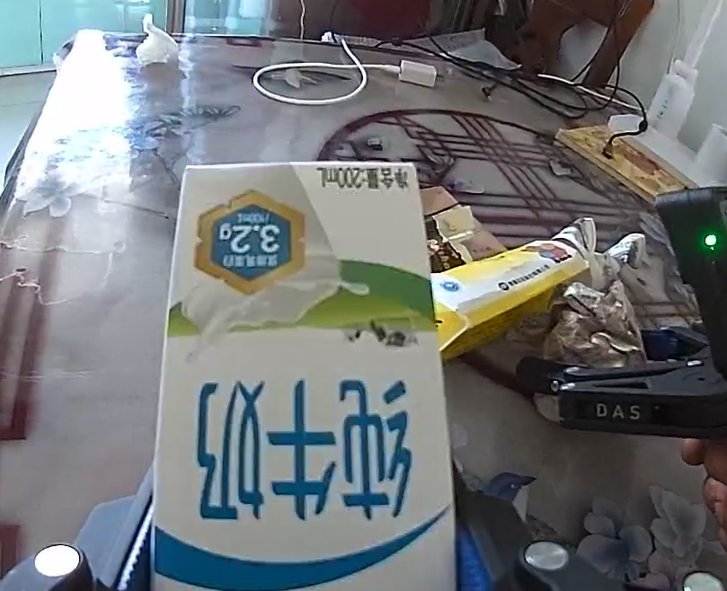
is pixel <362, 271> nearer to camera compared to pixel <537, 4>
Reply YES or NO.
YES
What distance separates pixel <450, 570> from the camera in centimeters? Just the number.
8.4
The table seen at <21, 359> nearer to the lens than pixel <300, 254>? Reply YES or NO.
NO
Check which of pixel <669, 48> and pixel <349, 423> is farther from the camera.
pixel <669, 48>
Distance of pixel <669, 48> relative to pixel <96, 27> in centimeters? Just the number.
237.6
From this vantage point, how far off is pixel <96, 27> in centimeters? Just the number.
214.8
